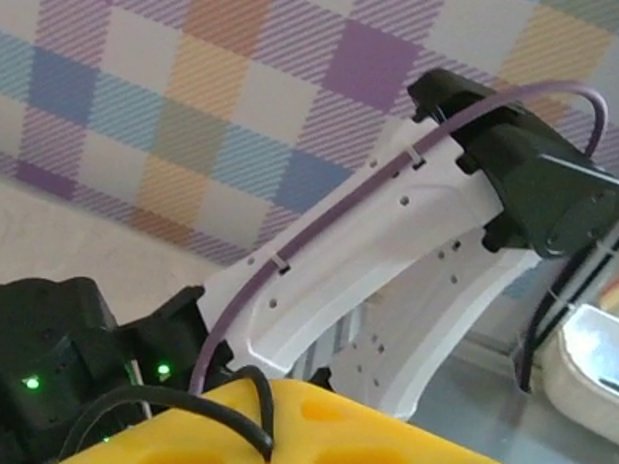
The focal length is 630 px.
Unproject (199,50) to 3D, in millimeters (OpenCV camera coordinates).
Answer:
(-130, -215, 722)

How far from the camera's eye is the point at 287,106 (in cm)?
74.8

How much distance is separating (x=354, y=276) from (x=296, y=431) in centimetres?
28.7

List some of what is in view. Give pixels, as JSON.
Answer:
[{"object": "thin dark wire", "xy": [162, 399]}]

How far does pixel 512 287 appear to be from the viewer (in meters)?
0.833

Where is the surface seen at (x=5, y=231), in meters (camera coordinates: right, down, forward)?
(-0.355, 0.000, 0.712)

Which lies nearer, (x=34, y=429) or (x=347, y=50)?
(x=34, y=429)

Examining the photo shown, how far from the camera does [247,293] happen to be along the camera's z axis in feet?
1.197

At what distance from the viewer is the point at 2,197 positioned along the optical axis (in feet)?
2.465

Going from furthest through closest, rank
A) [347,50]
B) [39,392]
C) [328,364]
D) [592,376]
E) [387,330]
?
[592,376] → [347,50] → [328,364] → [387,330] → [39,392]

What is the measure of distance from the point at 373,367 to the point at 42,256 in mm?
425

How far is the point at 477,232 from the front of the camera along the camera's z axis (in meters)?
0.409

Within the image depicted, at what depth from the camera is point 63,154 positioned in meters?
0.828

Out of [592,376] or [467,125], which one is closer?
[467,125]

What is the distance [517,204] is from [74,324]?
23.7 centimetres

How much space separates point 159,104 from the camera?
768 mm

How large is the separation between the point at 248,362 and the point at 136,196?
1.785 ft

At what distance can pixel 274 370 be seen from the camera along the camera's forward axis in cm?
37.1
